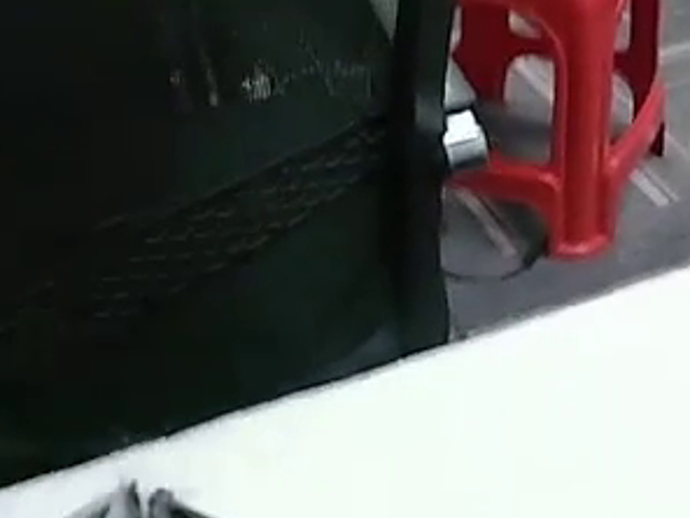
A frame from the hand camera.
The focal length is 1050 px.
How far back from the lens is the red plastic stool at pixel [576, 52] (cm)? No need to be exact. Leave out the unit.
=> 140
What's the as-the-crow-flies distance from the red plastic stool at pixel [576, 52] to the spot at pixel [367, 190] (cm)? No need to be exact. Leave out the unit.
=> 76
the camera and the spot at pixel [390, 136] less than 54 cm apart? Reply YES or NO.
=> NO.
